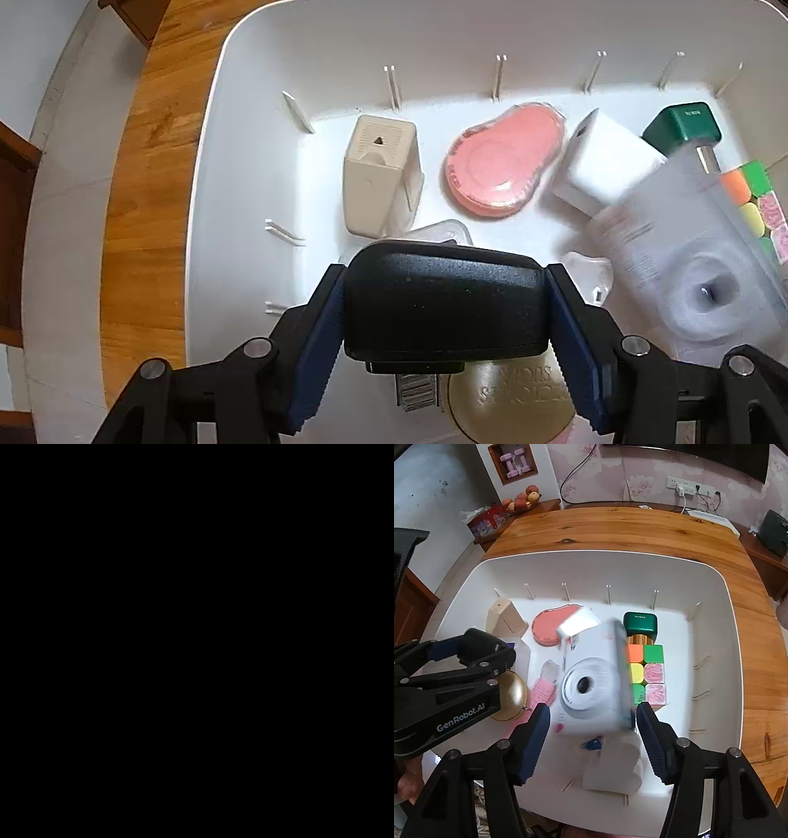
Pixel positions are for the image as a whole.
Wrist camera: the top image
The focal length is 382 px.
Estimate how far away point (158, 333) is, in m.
0.169
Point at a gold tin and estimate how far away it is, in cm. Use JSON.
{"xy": [509, 410], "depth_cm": 11.5}
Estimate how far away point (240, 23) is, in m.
0.140
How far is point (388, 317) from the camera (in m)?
0.098
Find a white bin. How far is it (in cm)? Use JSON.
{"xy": [379, 20], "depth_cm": 16.3}
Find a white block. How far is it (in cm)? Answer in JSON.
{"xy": [602, 163], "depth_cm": 17.6}
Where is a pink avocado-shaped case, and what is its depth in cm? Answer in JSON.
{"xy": [504, 163], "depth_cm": 18.9}
